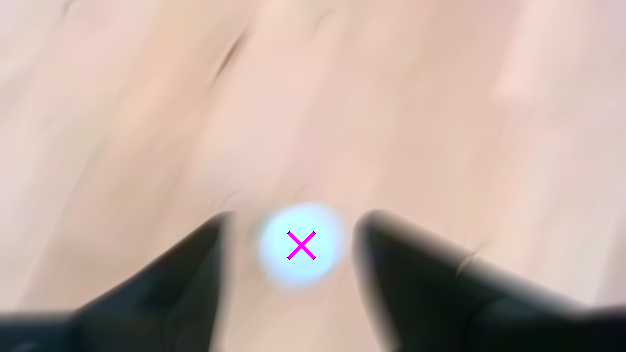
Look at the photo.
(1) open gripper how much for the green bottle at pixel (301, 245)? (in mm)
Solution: 28 millimeters
